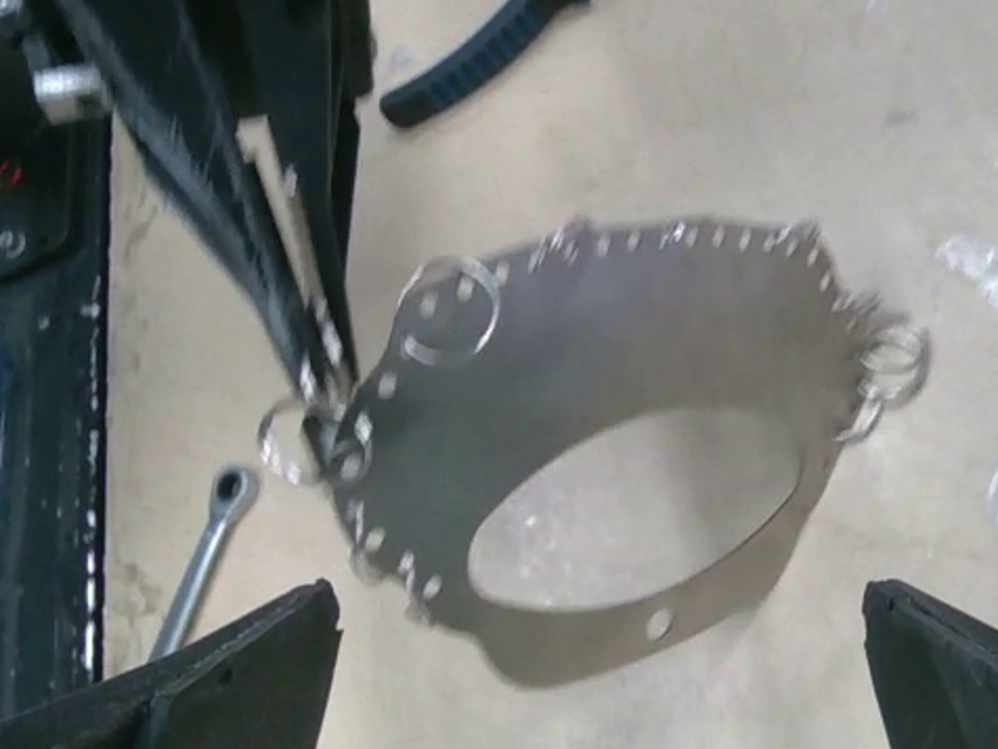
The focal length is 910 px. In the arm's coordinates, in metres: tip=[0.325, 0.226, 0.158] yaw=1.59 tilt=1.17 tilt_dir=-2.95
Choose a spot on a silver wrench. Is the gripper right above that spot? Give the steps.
Silver wrench: pixel (233, 483)
Going straight down, the gripper lands at: (776, 640)
Gap right in the image ~ -0.225 m
Gap up in the image ~ 0.069 m
Image right, in the arm's axes = (cos(yaw), sin(yaw)) = (cos(1.59), sin(1.59)) = (-0.019, 1.000)
Image up, in the arm's axes = (-sin(yaw), cos(yaw)) = (-1.000, -0.019)
Move = gap right * image right + gap up * image up = -0.225 * (-0.019, 1.000) + 0.069 * (-1.000, -0.019) = (-0.065, -0.226) m
Target = tip + move = (0.325, 0.226) + (-0.065, -0.226) = (0.260, 0.000) m
Distance to move = sqrt((-0.065)**2 + (-0.226)**2) = 0.235 m
Lined up (within 0.02 m)? 0.235 >= 0.02, so no
